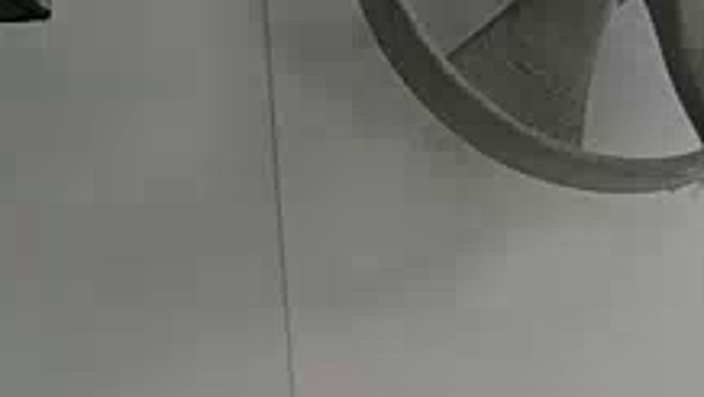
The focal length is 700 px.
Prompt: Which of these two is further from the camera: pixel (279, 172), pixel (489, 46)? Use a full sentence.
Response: Seen from the camera, of pixel (279, 172) and pixel (489, 46) the further one is pixel (279, 172).

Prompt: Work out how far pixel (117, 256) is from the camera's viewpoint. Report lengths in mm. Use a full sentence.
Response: The picture puts pixel (117, 256) at a depth of 443 mm.

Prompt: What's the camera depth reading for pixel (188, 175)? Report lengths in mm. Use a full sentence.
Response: In this image, the depth of pixel (188, 175) is roughly 450 mm.

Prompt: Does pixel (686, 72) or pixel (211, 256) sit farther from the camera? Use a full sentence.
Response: Given pixel (686, 72) and pixel (211, 256), the farther one from the lens is pixel (211, 256).

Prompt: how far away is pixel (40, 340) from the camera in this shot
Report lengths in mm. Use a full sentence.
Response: Along the camera's viewing axis, pixel (40, 340) is 436 mm out.

